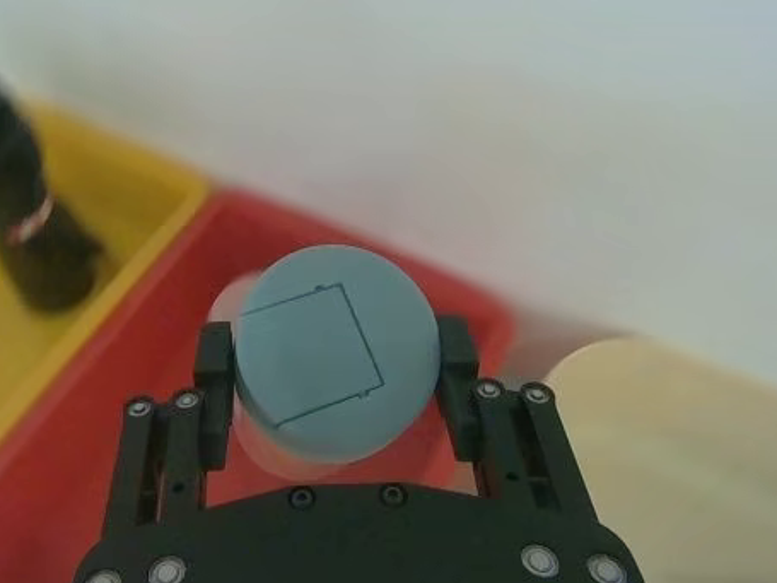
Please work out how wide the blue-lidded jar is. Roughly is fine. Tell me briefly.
Probably around 2 in.

